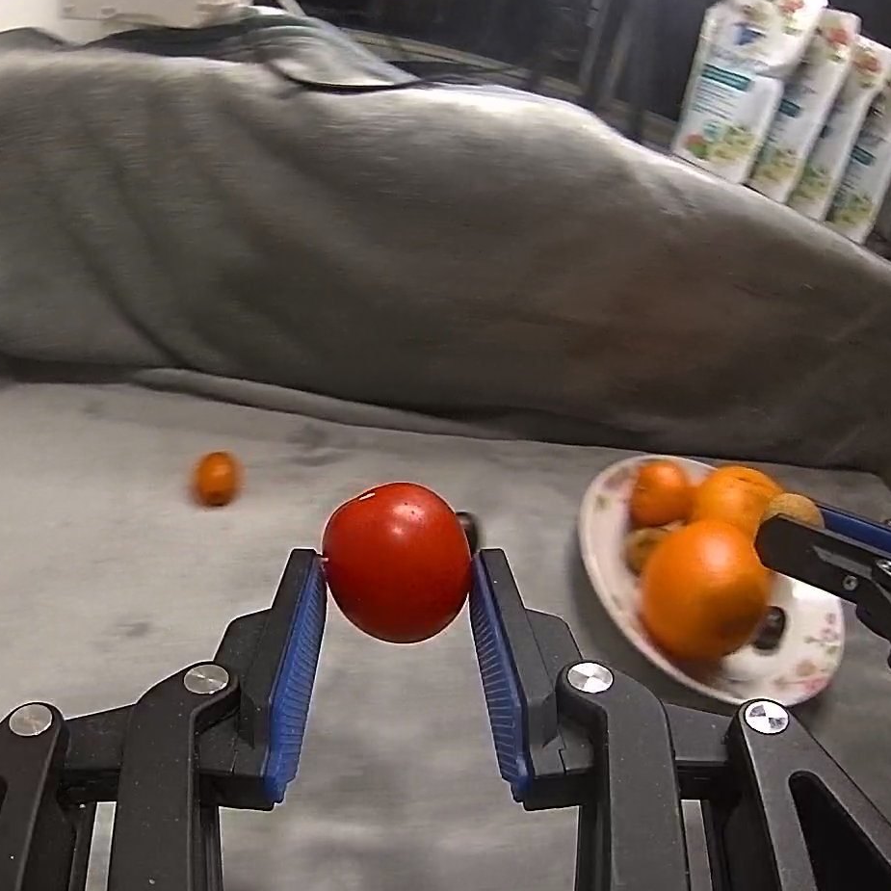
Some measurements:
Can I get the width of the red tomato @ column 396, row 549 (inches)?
My estimate is 1.1 in.
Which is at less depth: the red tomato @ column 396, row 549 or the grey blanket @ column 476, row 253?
That's the red tomato.
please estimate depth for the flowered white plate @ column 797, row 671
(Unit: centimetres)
Estimated at 23.9 cm.
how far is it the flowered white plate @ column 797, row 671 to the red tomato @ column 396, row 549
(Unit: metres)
About 0.272 m apart.
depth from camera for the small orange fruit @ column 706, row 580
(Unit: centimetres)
The camera is 22.5 cm from the small orange fruit @ column 706, row 580.
